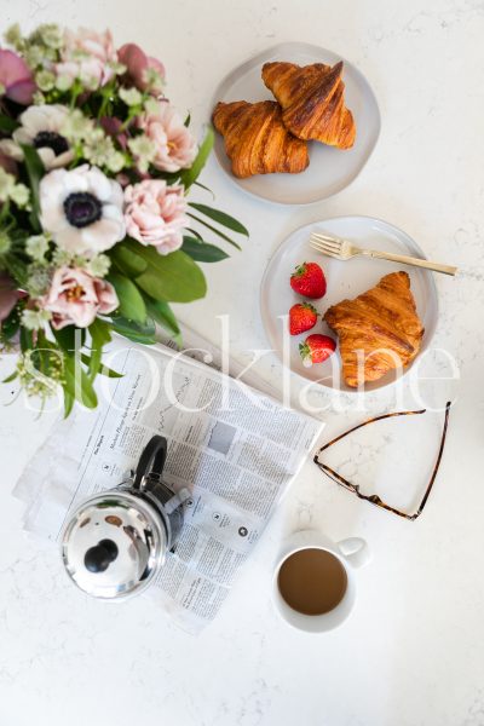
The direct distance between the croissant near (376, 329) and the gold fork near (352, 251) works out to 3.9 in.
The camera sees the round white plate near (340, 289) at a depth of 44.7 in.
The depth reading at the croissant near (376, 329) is 42.4 in.
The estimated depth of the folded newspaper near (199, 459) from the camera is 45.7 in.
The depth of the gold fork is 43.8 in.
